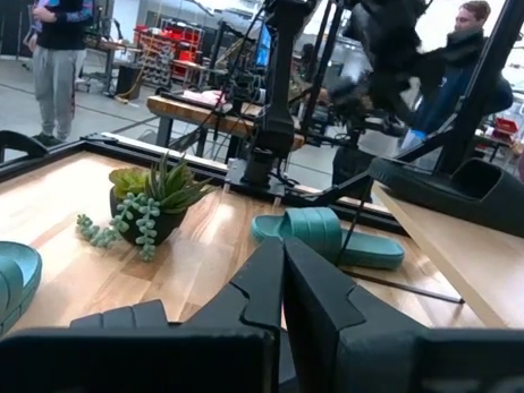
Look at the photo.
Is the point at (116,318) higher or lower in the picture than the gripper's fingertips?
Lower.
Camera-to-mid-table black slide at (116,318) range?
About 27.8 centimeters.
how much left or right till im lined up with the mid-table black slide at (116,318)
Left: 11.5 centimeters.
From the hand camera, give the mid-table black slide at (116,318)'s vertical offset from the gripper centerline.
Down: 13.0 centimeters.
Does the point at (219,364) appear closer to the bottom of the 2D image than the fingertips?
Yes.
